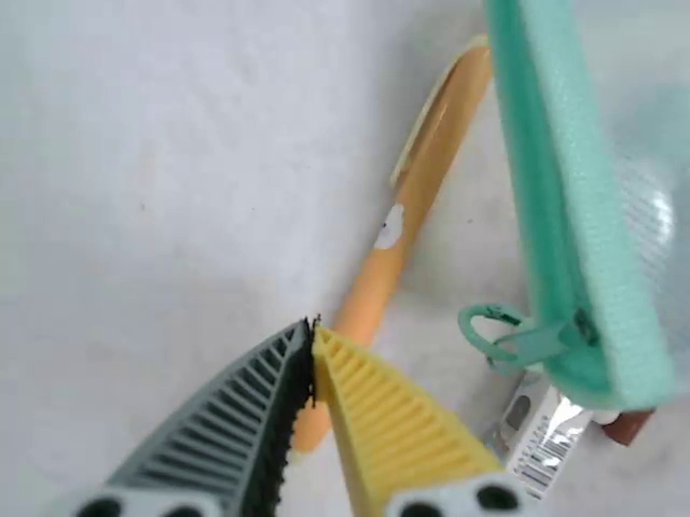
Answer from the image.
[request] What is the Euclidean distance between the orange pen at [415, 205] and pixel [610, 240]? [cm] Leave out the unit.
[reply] 5.3
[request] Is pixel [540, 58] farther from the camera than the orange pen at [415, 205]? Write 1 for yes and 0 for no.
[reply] 0
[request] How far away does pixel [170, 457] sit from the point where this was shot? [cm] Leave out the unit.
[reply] 8.5
